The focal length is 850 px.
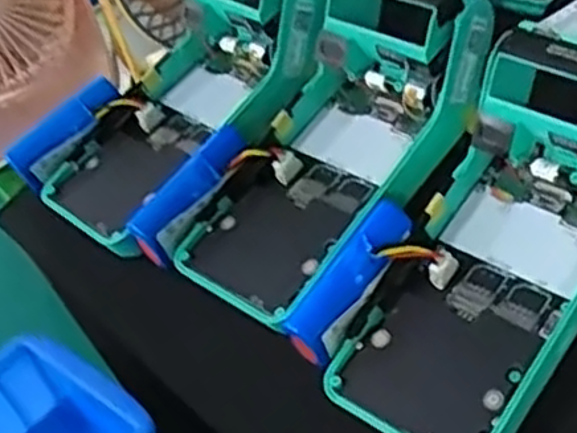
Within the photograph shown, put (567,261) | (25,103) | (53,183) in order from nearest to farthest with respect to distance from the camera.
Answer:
(567,261)
(53,183)
(25,103)

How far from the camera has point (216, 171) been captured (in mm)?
398

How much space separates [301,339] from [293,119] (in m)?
0.127

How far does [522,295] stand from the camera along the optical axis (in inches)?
12.90

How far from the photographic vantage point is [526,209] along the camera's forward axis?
1.145 feet

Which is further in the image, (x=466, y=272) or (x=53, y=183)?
(x=53, y=183)

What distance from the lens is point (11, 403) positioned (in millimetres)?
422

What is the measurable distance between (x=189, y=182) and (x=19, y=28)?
237 mm

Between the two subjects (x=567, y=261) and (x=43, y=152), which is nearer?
(x=567, y=261)

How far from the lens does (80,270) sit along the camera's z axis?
510 mm

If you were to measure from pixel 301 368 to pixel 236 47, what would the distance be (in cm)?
18.7

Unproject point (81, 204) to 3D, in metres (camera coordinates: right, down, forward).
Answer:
(-0.106, -0.006, 0.454)

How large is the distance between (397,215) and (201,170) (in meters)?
0.098

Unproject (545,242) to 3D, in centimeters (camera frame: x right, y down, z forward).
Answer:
(10.6, 1.1, 33.8)

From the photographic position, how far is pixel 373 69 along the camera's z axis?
40.6 cm

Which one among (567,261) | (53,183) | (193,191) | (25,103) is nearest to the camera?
(567,261)

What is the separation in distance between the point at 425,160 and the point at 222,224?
0.325 feet

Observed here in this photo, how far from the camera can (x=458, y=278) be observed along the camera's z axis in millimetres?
344

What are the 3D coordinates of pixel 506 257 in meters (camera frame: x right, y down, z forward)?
(0.089, 0.017, 0.340)

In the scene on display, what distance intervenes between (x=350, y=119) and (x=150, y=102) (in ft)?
0.380

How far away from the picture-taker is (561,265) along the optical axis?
1.088 feet

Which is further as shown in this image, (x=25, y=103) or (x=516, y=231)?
(x=25, y=103)

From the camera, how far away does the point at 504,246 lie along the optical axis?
1.124ft
